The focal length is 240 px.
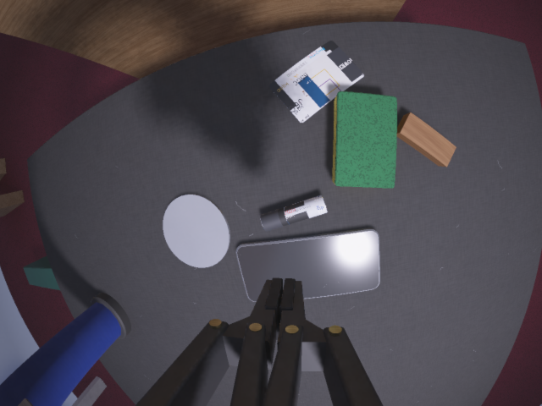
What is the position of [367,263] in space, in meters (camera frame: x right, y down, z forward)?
(0.102, 0.066, 0.233)

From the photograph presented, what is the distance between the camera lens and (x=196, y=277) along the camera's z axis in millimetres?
280

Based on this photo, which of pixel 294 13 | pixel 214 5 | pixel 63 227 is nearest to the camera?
pixel 63 227

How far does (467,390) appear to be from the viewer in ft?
0.85

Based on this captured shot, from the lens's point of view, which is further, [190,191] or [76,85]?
[76,85]

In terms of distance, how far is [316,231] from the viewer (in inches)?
9.58

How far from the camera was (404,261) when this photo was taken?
0.23 metres

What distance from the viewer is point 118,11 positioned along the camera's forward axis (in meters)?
0.35

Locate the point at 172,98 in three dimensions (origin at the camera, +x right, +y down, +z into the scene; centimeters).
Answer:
(-11.9, -12.0, 24.2)

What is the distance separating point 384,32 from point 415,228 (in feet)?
0.74

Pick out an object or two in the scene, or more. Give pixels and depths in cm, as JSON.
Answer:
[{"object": "phone", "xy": [314, 263], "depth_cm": 24.2}, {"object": "sponge", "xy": [364, 139], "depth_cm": 18.9}, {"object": "coaster", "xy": [196, 230], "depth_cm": 26.2}, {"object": "block", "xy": [425, 139], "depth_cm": 18.9}, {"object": "card", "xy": [316, 80], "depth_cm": 21.3}, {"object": "battery", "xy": [293, 213], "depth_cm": 22.5}]

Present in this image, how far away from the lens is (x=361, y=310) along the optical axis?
25.3cm

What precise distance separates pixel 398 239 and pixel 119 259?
37.9cm

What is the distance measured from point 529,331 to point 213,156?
222.4 centimetres

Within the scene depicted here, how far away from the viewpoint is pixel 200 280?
0.918 ft

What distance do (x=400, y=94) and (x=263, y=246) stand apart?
0.716 feet

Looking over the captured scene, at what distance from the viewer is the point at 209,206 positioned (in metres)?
0.25

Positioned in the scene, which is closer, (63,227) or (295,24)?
(63,227)
